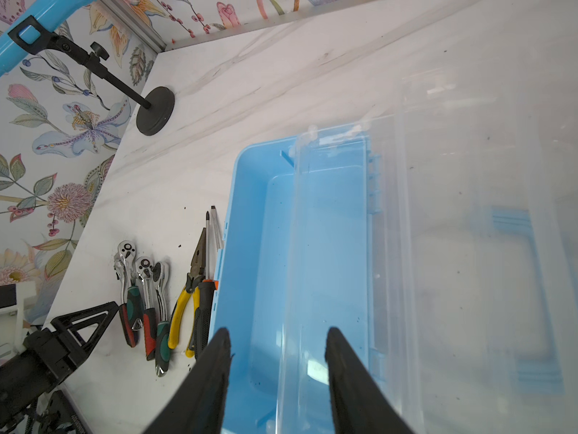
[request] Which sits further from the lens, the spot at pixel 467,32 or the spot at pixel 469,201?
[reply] the spot at pixel 467,32
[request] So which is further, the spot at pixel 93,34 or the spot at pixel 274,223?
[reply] the spot at pixel 93,34
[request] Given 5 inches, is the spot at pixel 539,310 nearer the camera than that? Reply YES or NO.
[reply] NO
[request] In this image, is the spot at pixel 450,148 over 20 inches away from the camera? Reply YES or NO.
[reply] NO
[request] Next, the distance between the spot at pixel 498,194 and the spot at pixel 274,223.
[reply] about 9.2 inches
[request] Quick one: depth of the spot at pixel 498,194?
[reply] about 9.2 inches
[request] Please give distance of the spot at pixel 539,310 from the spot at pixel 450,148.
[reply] about 5.9 inches
